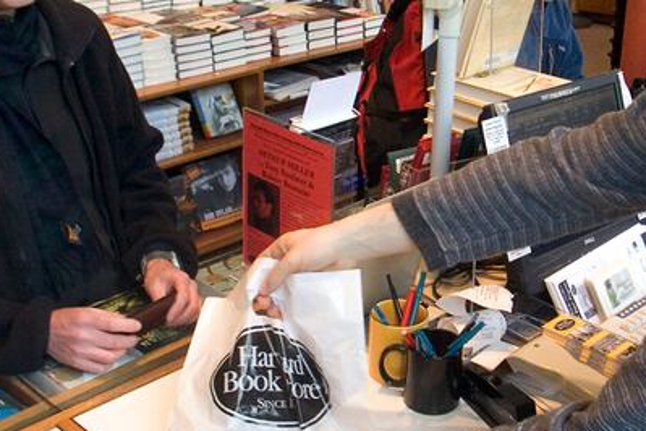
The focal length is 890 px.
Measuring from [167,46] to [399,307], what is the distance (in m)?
2.29

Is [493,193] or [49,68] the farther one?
[49,68]

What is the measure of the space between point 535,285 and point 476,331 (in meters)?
0.27

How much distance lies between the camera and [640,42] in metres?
4.47

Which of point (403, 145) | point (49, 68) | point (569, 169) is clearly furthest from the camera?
point (403, 145)

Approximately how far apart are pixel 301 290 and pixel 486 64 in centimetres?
104

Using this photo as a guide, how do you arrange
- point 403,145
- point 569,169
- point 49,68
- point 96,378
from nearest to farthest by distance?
point 569,169 → point 96,378 → point 49,68 → point 403,145

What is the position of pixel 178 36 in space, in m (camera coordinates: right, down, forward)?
(-0.54, -0.68, 3.43)

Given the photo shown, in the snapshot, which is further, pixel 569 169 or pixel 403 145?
pixel 403 145

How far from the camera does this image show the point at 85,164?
1.80 meters

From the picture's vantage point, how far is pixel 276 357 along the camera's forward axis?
112 centimetres

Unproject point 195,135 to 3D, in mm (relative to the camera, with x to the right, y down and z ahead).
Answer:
(-527, -337, 3808)

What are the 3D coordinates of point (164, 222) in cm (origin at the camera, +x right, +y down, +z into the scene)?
(-33, 1, 192)

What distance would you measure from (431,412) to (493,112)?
55cm

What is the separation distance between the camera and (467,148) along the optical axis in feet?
5.15

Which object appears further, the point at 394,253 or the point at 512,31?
the point at 512,31

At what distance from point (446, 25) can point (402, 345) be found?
22.0 inches

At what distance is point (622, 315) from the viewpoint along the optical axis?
148cm

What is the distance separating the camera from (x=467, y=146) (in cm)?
157

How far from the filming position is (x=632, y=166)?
1.14 meters

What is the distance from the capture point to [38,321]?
148 cm

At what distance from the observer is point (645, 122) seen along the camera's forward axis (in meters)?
1.13

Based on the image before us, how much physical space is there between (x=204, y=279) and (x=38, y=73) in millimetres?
543
